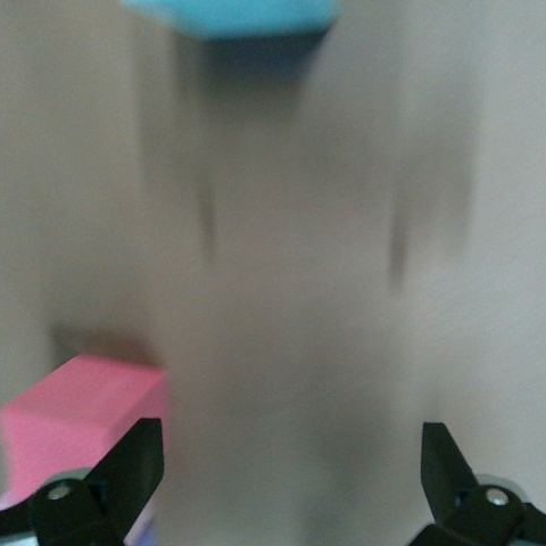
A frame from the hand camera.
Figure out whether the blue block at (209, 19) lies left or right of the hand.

left

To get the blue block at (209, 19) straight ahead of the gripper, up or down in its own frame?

up

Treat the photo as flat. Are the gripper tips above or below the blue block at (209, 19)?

below

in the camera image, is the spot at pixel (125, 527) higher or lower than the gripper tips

lower

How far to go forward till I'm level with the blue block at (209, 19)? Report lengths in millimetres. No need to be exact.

29

